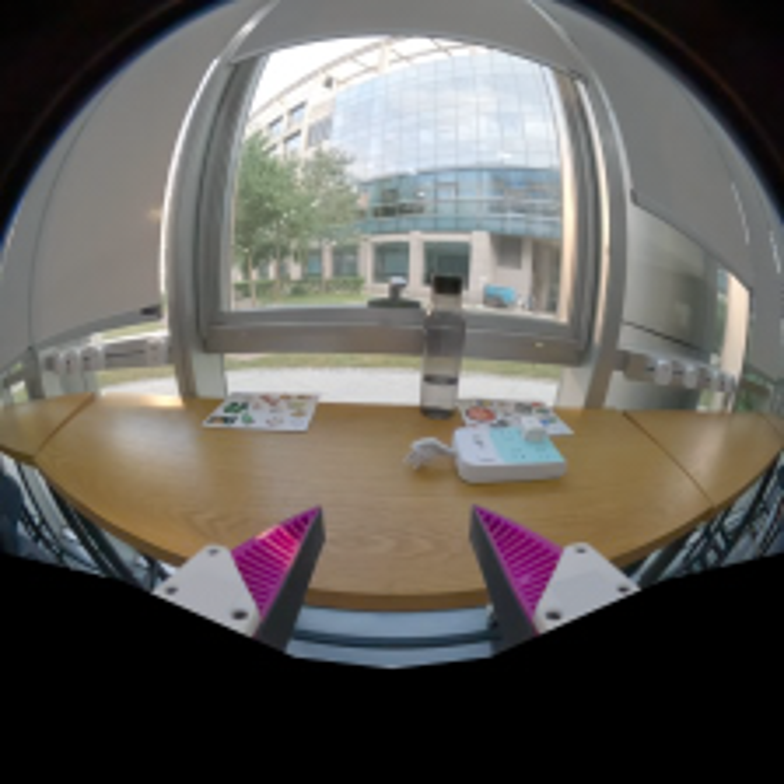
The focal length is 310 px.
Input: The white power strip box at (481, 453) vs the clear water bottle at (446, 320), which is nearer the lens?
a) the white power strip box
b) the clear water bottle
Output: a)
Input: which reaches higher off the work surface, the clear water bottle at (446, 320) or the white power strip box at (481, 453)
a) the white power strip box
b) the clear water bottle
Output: b)
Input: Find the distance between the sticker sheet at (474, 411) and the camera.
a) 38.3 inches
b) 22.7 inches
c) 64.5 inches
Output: b)
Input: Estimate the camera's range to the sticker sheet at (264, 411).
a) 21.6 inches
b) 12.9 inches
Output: a)
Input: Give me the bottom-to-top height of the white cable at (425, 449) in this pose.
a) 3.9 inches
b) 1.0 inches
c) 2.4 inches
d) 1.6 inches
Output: d)
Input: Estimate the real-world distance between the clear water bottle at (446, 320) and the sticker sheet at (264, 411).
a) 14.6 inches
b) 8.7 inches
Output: a)
